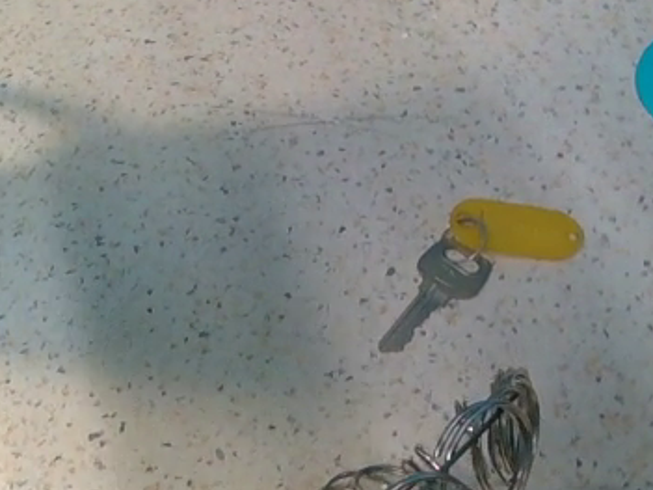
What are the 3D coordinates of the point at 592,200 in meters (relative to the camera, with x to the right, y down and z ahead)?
(0.102, -0.017, 0.287)

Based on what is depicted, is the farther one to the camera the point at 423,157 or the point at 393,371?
the point at 423,157

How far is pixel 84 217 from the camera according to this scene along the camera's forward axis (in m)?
0.311

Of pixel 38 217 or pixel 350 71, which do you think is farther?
pixel 350 71

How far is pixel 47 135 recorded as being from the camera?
342mm

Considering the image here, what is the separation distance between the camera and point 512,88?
32.4 cm

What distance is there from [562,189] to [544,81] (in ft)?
0.193

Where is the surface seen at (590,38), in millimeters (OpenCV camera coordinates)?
(117, -91, 336)

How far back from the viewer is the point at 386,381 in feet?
0.833

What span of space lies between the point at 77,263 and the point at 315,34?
158 millimetres

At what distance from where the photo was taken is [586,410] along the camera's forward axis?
0.240m

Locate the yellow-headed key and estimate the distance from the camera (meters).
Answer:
(484,246), 0.277 meters

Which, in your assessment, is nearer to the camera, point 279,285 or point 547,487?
point 547,487

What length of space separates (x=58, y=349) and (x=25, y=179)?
9.3cm

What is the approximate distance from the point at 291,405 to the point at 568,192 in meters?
0.136

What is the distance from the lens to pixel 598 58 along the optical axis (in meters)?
0.328

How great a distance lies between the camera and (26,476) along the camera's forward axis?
248 mm

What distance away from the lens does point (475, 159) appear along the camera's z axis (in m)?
0.305
